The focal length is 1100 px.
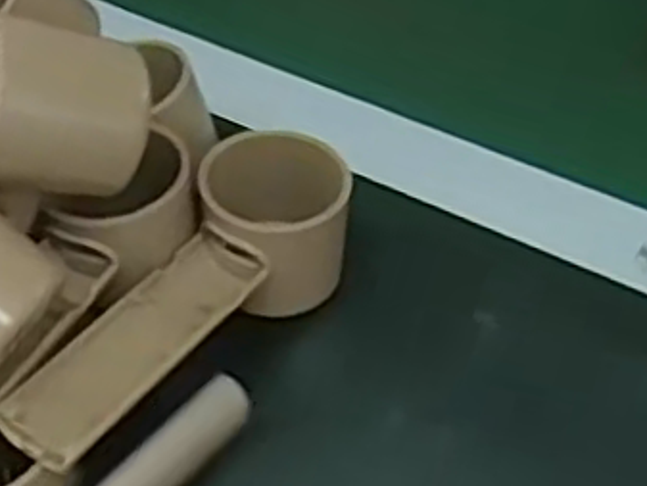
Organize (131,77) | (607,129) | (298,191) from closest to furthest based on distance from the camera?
(131,77) < (298,191) < (607,129)

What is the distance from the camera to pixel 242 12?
77.3 cm

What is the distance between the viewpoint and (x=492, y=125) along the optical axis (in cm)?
77.3

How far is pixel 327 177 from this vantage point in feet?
1.386

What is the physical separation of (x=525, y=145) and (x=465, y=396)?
1.211ft

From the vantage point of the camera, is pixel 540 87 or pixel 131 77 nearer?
pixel 131 77

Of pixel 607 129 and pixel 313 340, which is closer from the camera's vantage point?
pixel 313 340

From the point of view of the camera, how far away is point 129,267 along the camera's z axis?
413 mm

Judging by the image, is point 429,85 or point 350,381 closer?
point 350,381

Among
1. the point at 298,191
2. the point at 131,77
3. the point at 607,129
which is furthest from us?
the point at 607,129

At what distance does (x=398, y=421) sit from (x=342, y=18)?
422 millimetres

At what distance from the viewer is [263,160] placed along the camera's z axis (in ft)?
1.404

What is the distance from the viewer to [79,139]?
36.7cm

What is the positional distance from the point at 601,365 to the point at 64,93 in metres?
0.229

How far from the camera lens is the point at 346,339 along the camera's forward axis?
17.24 inches

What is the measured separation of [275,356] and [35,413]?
100mm

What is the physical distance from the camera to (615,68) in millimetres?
743

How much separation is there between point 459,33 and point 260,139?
0.386m

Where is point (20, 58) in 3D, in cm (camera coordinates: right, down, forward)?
(-9.5, -5.8, 35.1)

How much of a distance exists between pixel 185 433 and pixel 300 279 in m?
0.074

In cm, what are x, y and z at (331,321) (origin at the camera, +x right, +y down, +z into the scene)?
(0.3, 3.2, 44.0)

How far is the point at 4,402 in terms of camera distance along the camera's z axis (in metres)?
0.369

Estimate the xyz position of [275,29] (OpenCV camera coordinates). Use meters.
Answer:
(-0.034, -0.150, 0.779)
